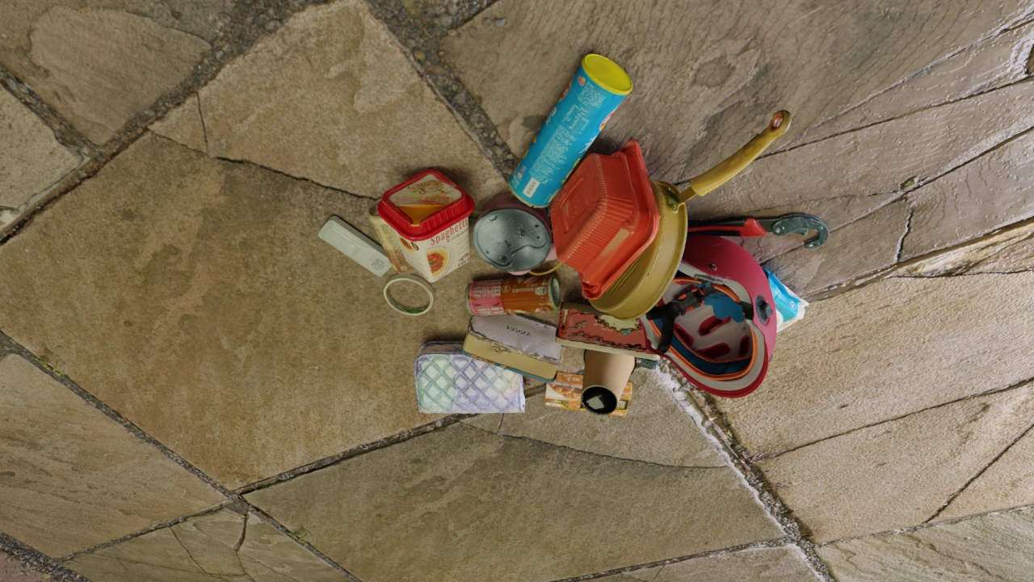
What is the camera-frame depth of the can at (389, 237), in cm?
114.5
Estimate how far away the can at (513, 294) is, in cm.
119.2
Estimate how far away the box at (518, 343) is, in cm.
124.9
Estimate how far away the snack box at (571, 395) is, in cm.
136.2
